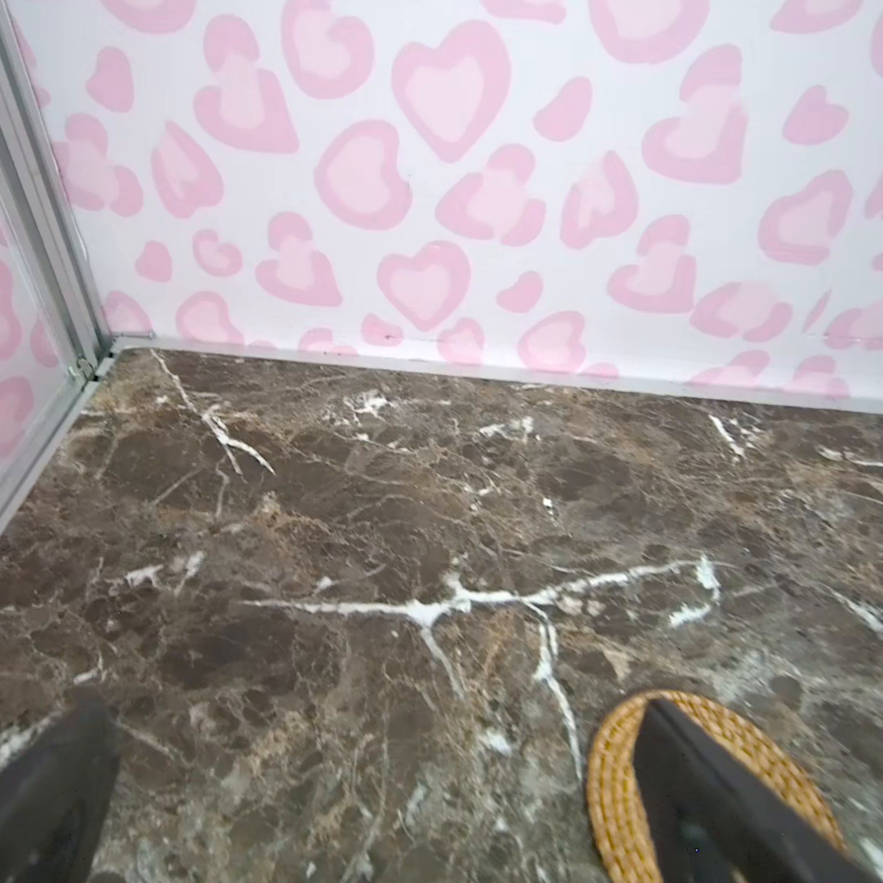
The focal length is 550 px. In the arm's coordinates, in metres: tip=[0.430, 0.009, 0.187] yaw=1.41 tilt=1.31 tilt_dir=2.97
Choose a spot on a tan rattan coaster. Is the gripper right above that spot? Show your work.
Tan rattan coaster: pixel (614, 805)
Spot straight below the gripper: below the picture
Error right in the picture ≈ 0.114 m
Error up in the picture ≈ 0.033 m
Picture right, in the arm's axes = (cos(yaw), sin(yaw)) = (cos(1.41), sin(1.41)) = (0.160, 0.987)
Picture up, in the arm's axes = (-sin(yaw), cos(yaw)) = (-0.987, 0.160)
Move = error right × picture right + error up × picture up = 0.114 × (0.160, 0.987) + 0.033 × (-0.987, 0.160) = (-0.014, 0.118) m
New position = tip + move = (0.430, 0.009) + (-0.014, 0.118) = (0.416, 0.127) m
Length of the move = √((-0.014)² + 0.118²) = 0.119 m
Lined up (within 0.02 m)? 0.119 ≥ 0.02, so no
